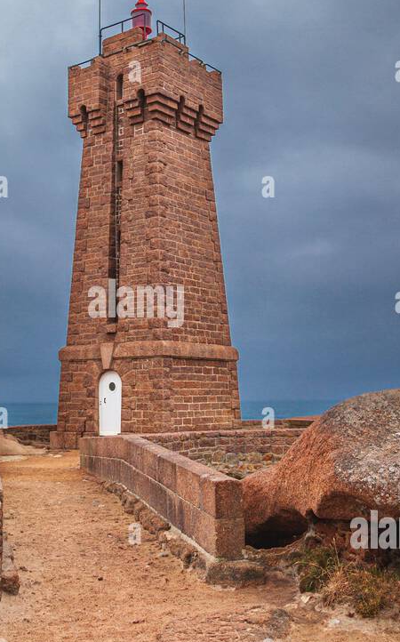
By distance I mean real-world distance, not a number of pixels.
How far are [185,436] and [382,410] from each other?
25.3 ft

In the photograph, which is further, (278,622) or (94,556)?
(94,556)

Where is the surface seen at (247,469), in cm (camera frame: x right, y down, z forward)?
(93, 295, 1297)

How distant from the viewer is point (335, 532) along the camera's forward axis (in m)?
6.38

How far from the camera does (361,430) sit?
622 centimetres

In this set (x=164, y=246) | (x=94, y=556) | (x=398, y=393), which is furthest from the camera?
(x=164, y=246)

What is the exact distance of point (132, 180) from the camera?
63.1ft

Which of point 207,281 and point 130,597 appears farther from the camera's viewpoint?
point 207,281

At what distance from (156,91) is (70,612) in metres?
15.7

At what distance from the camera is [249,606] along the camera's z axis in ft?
19.5

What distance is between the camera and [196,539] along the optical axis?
768cm

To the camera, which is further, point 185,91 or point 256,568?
point 185,91

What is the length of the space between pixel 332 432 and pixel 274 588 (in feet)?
5.59

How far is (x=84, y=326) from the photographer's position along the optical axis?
19529mm

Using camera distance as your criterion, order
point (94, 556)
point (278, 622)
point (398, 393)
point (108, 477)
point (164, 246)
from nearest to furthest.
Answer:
1. point (278, 622)
2. point (398, 393)
3. point (94, 556)
4. point (108, 477)
5. point (164, 246)

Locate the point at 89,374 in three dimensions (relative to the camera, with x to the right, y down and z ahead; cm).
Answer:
(-333, 160, 1909)

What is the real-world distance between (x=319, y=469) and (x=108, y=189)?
599 inches

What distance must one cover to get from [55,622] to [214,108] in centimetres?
1772

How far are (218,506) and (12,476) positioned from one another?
7916 mm

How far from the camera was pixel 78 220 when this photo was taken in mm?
20486

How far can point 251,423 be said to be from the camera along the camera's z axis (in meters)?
20.1

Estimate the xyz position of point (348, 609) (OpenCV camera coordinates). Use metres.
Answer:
(1.23, 2.42, 5.49)

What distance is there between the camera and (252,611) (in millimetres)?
5777
